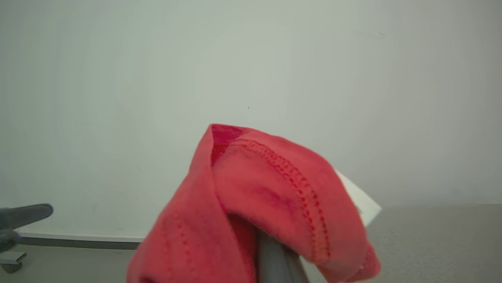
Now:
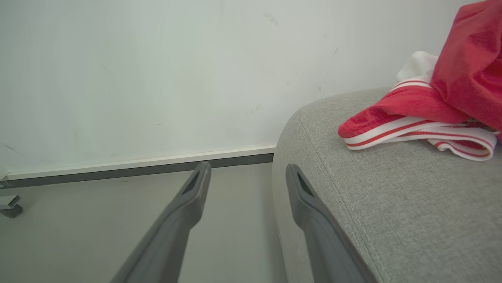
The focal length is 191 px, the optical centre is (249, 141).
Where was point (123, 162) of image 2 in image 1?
[122, 235]
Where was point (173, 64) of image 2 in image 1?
[184, 168]
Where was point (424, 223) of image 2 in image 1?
out of view
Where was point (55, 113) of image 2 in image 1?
[86, 189]
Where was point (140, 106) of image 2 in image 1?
[152, 193]
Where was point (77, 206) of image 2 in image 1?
[71, 271]
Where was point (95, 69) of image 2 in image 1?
[130, 165]
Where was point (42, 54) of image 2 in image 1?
[97, 150]
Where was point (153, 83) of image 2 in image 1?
[166, 179]
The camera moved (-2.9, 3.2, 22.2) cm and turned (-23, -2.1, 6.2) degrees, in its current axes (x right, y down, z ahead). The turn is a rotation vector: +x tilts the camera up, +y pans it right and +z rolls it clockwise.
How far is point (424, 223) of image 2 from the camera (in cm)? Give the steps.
Match in image 1: out of view, so can't triangulate
Estimated depth ≈ 12.2 cm
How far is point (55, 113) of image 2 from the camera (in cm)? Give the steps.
Match in image 1: (86, 189)
Lens distortion: too large to triangulate
Estimated depth ≈ 50.0 cm
